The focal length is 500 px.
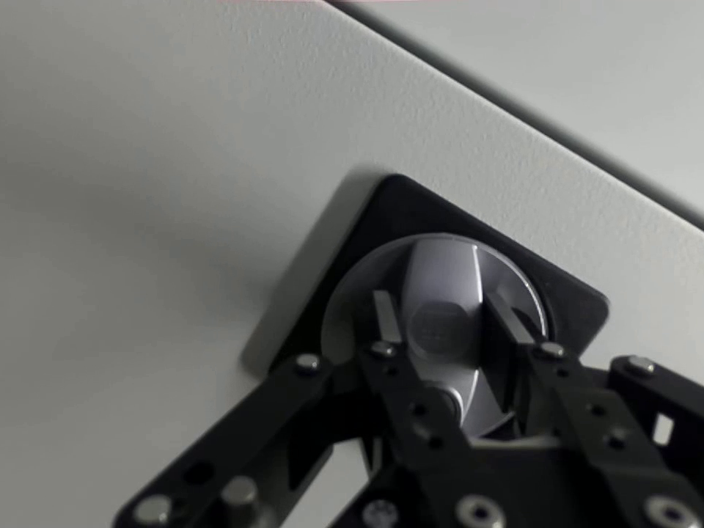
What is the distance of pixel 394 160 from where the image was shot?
177 mm

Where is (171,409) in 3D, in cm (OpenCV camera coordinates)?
(-6.7, 5.4, 18.6)

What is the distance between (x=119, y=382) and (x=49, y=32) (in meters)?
0.12

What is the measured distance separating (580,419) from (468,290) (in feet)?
0.24

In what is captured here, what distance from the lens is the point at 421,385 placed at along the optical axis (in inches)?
4.26

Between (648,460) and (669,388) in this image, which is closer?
(648,460)

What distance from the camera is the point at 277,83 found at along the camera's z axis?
0.565 ft

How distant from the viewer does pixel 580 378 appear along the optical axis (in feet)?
0.38

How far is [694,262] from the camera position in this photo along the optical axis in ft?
0.59

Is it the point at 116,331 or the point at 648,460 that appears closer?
the point at 648,460

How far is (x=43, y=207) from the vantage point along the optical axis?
17.2cm

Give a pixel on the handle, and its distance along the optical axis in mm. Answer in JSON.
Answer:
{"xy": [441, 275], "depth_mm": 165}

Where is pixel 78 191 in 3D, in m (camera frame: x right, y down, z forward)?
(-0.095, -0.025, 0.172)

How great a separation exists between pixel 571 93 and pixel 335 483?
0.16m

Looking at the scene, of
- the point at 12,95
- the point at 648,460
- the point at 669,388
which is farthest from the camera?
the point at 12,95

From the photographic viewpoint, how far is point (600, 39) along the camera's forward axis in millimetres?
167

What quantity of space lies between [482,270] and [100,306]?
0.14 meters

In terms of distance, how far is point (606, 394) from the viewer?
0.338ft
